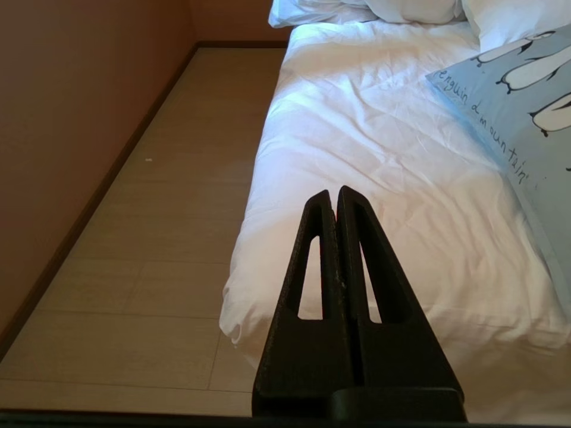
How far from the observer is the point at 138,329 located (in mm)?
1086

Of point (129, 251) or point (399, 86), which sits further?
point (129, 251)

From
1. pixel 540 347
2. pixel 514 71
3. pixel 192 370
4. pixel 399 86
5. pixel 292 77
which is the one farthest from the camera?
pixel 192 370

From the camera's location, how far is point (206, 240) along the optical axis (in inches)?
51.48

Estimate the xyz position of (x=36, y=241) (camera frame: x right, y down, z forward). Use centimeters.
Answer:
(-75.2, 8.4, 117.5)

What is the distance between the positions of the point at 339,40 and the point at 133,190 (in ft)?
3.166

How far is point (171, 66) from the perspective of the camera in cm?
211.6

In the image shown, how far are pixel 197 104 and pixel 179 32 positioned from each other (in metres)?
0.566

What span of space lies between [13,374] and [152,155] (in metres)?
0.953

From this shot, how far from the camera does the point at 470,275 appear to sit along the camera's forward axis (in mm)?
470

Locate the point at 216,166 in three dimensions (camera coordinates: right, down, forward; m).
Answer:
(-0.284, -0.197, 1.595)

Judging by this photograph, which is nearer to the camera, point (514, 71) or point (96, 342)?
point (514, 71)

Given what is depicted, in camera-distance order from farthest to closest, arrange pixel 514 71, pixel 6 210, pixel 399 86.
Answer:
pixel 6 210
pixel 399 86
pixel 514 71

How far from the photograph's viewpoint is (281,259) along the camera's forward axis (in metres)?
0.515

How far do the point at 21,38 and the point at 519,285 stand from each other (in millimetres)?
1357

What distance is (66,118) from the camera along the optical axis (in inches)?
50.87

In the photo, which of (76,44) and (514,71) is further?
(76,44)

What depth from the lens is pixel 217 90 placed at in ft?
6.755

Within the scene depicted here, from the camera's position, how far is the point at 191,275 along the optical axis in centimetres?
120.6

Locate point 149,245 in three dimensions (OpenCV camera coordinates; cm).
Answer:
(-45.7, 10.7, 130.4)

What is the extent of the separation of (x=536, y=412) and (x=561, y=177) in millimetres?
347

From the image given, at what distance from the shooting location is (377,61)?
91.1 centimetres

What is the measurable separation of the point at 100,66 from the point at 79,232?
0.641m
